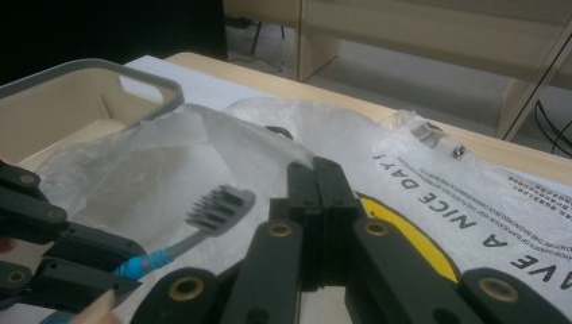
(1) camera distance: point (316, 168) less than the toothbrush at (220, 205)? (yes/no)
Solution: Yes
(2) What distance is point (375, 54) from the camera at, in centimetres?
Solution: 233.5 cm
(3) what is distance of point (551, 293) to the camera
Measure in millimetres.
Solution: 197 mm
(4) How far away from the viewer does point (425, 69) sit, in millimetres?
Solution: 2150 mm
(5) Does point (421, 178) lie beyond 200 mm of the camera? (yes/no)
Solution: Yes
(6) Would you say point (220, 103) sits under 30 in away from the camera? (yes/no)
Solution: Yes
